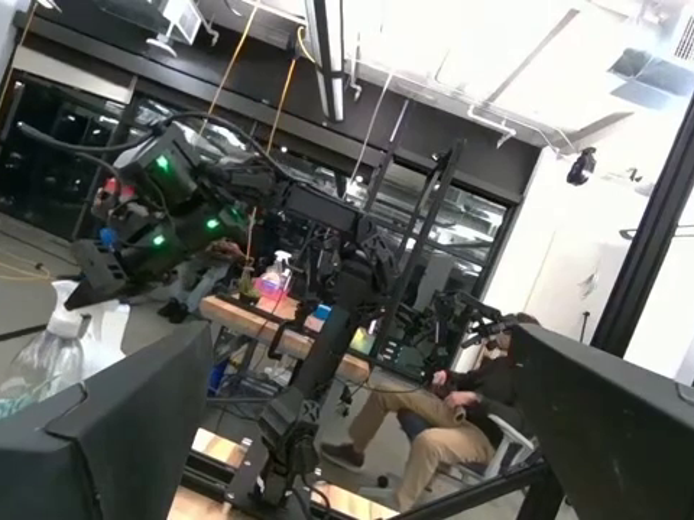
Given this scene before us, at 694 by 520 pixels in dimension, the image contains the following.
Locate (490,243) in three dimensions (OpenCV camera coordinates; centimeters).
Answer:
(157.1, -18.1, 521.4)

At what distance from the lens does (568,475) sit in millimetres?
87

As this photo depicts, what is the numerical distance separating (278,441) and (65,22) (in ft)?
18.361

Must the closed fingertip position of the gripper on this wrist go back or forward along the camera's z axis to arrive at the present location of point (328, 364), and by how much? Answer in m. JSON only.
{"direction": "forward", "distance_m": 0.582}

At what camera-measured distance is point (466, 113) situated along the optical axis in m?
4.993

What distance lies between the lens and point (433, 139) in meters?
5.237

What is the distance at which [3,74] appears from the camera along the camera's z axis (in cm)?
464.1

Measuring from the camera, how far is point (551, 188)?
498.1 centimetres

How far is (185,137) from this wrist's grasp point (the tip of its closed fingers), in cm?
43.9

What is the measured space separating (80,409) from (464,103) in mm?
5161

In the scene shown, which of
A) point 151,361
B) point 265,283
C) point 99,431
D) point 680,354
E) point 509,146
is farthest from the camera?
point 509,146

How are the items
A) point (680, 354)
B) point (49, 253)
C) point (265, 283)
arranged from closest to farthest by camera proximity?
point (265, 283), point (680, 354), point (49, 253)

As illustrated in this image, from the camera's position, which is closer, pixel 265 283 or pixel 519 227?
pixel 265 283

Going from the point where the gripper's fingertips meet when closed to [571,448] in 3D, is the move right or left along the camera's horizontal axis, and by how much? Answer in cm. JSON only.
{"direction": "right", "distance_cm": 3.6}

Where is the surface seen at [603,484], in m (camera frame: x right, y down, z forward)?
(0.042, 0.037, 0.079)

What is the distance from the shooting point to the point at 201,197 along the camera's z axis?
50.0 centimetres

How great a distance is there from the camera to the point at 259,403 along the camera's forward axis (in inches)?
106.18

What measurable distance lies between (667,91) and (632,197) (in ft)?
7.287

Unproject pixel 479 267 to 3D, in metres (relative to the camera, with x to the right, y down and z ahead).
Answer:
(1.450, 0.089, 5.229)

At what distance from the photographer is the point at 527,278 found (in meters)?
4.938

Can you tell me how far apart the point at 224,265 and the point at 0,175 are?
9.122 feet

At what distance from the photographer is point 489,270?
16.891 ft

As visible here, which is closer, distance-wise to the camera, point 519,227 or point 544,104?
point 544,104

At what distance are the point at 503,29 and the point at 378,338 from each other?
2557mm

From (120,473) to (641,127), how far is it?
4.767 m

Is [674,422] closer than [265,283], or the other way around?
[674,422]

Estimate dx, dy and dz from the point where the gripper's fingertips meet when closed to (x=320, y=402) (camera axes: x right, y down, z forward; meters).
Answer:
(-0.046, 0.193, 0.586)
